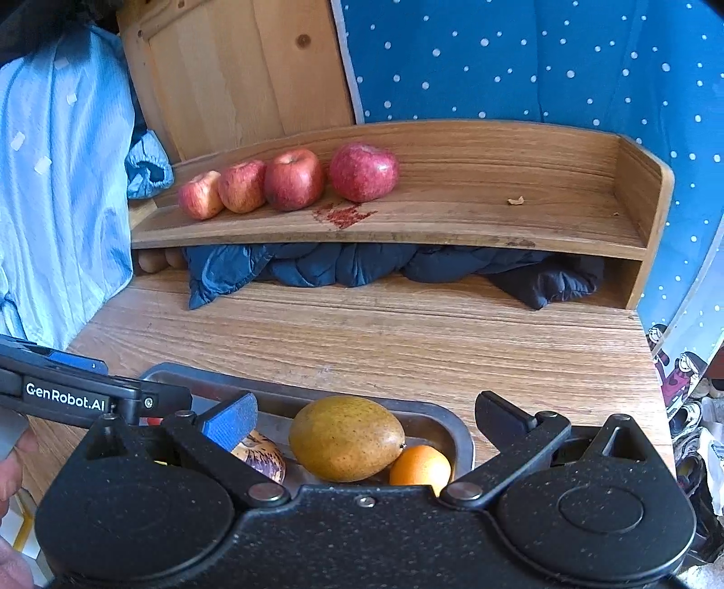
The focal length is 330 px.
The orange located at 420,465 is at a depth of 16.7 cm.
The spot at pixel 303,47 is at a depth of 28.1 cm.
The spot at pixel 92,340 is at a depth of 36.6 cm.
The large yellow-green mango located at 346,437 is at a depth of 17.1 cm.
